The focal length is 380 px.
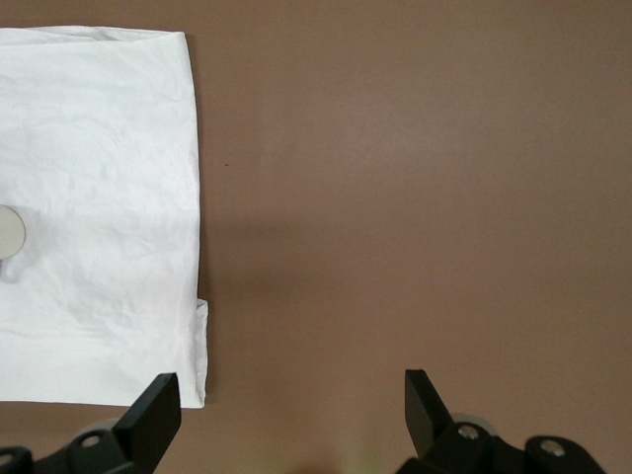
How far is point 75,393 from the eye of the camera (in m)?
0.652

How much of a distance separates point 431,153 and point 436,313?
0.261 metres

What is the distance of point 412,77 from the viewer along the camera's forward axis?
1.872 feet

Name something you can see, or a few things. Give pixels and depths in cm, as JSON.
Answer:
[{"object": "cloth", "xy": [99, 197], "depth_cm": 60.1}, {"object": "mug", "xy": [8, 235], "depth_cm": 57.1}]

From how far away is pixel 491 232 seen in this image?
0.609m

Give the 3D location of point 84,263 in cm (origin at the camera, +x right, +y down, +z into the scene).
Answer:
(-37.9, 4.0, 61.4)

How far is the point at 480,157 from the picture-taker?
589 millimetres

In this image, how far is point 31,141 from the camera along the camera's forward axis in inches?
22.96

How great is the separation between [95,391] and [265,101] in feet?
1.849

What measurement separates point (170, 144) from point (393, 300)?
43.4 centimetres

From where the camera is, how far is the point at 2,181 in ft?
1.932

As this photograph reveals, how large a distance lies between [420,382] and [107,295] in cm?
62.2

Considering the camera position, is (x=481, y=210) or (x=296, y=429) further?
(x=296, y=429)

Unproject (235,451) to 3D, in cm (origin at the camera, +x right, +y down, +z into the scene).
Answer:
(-15.1, 38.8, 69.0)

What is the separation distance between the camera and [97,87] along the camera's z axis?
0.571 meters

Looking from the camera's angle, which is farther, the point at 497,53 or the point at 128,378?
the point at 128,378

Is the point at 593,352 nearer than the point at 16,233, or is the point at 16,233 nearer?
the point at 16,233

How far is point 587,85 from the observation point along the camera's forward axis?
1.861 feet
